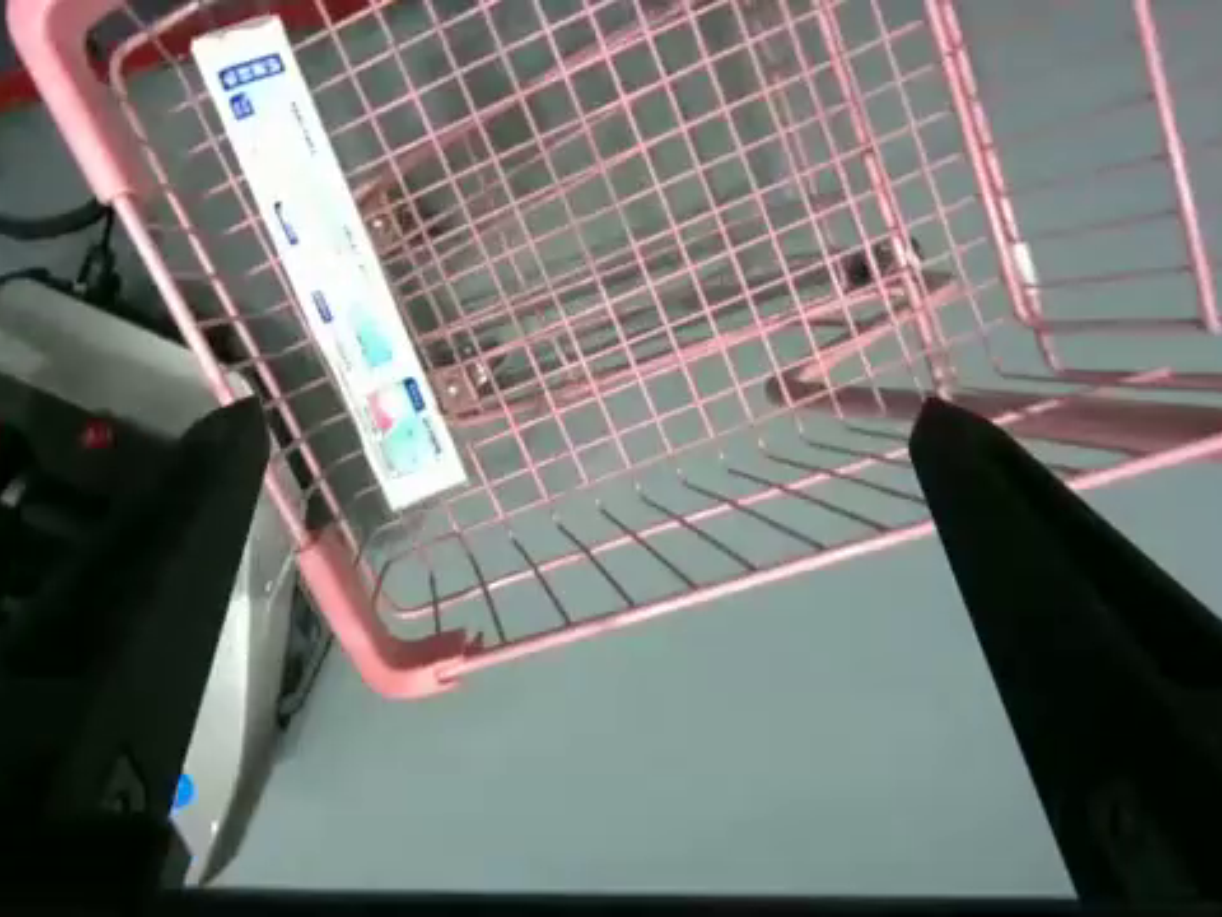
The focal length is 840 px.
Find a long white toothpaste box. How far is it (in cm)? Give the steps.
Location: (332, 268)
Endpoints: (289, 278), (369, 245)
Span in the image = √((369 − 289)² + (278 − 245)²) = 87 px
Actual span ≈ 4.0 cm
Depth = focal length × actual span / span in the image = 840 × 4.0 / 87 = 38.6 cm
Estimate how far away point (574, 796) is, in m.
1.24
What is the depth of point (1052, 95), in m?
1.04
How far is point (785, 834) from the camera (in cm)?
128.1
